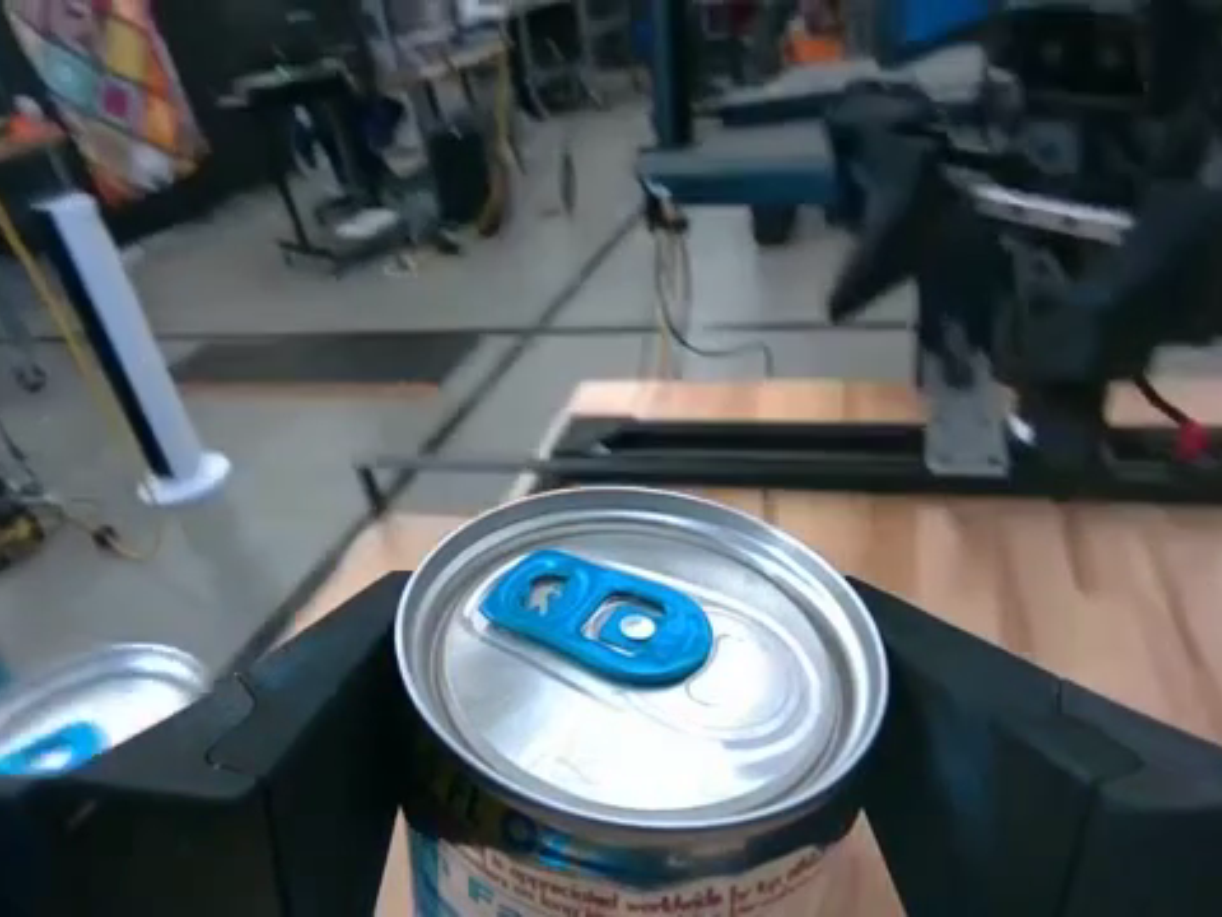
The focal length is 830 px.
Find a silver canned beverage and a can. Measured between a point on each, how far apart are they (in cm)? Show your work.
Silver canned beverage: at (72, 711), depth ≈ 14.2 cm
Can: at (645, 650), depth ≈ 8.7 cm
Gap in the image plane ≈ 9.5 cm
Depth gap = 14.2 − 8.7 = 5.5 cm
Total distance = √(gap in the image plane² + depth gap²) = √(9.5² + 5.5²) = 11.0 cm
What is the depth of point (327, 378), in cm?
315.3
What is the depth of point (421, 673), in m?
0.085
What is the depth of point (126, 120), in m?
4.956
